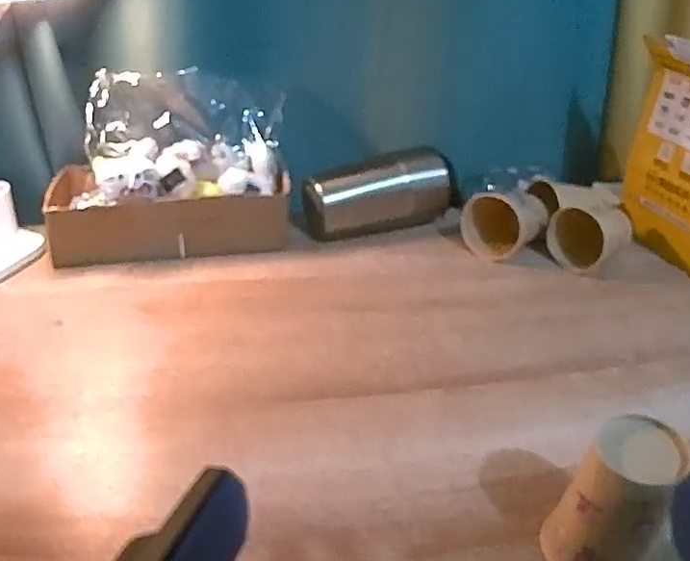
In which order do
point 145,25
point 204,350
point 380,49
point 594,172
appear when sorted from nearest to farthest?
1. point 204,350
2. point 145,25
3. point 380,49
4. point 594,172

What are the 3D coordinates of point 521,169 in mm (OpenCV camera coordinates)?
(219, -143, 715)

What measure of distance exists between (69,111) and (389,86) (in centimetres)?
36.9

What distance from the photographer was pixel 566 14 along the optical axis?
0.655 meters

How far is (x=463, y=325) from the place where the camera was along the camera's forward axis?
1.651 ft

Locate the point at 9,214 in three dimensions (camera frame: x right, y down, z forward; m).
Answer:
(-0.381, -0.079, 0.586)

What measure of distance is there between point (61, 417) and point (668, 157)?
66.1cm

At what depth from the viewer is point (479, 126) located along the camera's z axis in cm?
71.3

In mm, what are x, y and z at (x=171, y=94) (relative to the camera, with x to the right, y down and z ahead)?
(-190, -197, 594)

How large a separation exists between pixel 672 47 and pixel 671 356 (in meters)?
0.350

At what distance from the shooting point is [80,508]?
0.316 m

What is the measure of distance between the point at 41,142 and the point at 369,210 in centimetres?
38.6

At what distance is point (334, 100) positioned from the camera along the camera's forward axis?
67.1cm

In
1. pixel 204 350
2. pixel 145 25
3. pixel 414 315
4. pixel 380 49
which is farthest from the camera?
pixel 380 49

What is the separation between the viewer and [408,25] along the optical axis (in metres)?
0.636

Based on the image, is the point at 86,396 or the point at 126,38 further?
the point at 126,38

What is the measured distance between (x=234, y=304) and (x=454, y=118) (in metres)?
0.367

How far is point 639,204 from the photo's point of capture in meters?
0.660

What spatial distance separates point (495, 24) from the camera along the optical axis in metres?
0.648

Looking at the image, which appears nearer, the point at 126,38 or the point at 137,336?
the point at 137,336

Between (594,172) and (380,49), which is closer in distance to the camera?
(380,49)

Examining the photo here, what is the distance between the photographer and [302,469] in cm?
35.7

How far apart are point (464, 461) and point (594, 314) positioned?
9.59 inches
